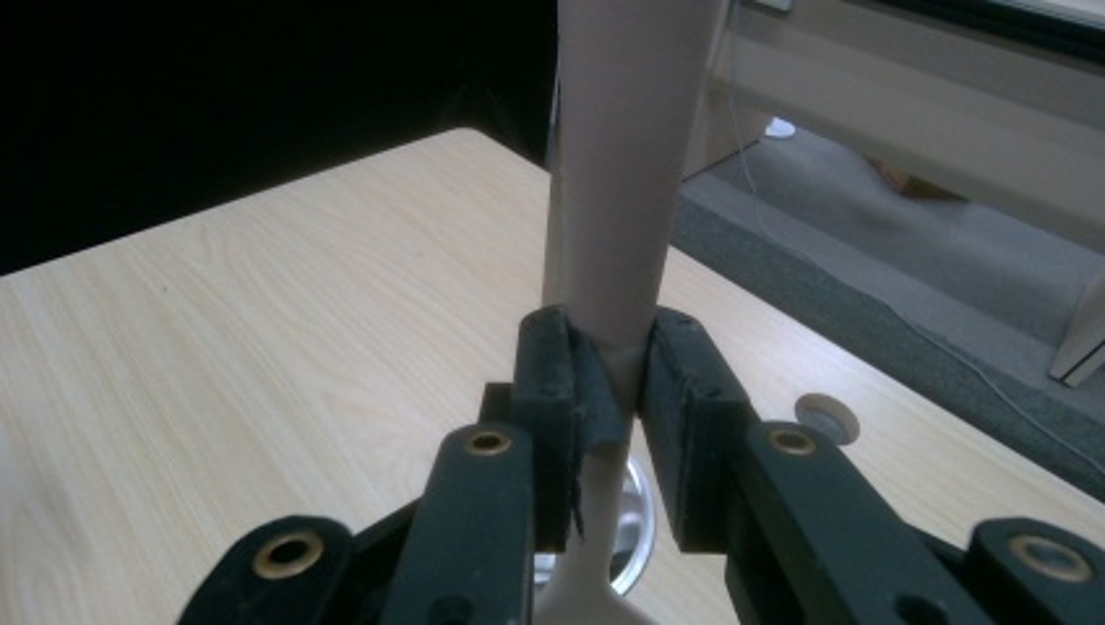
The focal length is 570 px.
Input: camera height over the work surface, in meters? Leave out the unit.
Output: 0.339
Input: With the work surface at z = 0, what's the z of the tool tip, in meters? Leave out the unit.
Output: 0.256
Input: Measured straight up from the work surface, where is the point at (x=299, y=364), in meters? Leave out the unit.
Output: 0.000
